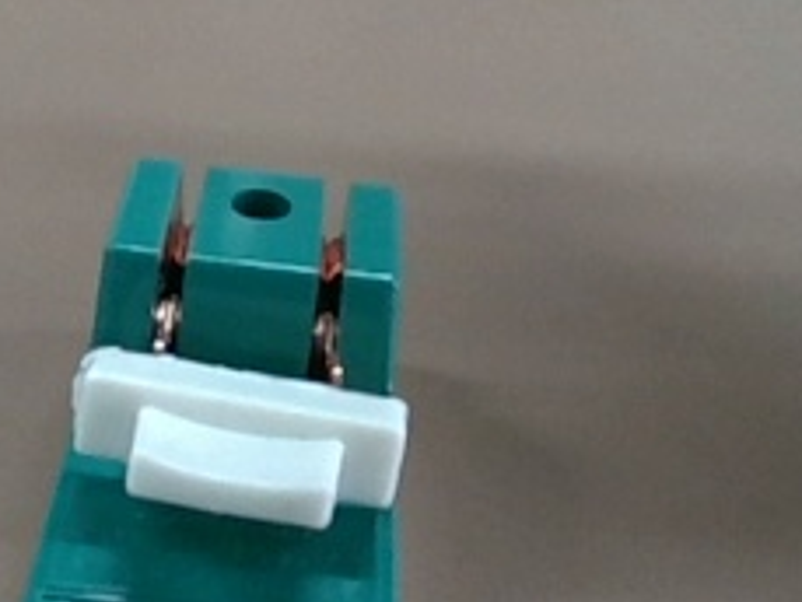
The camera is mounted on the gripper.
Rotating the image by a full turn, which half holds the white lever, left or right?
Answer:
left
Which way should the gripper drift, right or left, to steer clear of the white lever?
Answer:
right
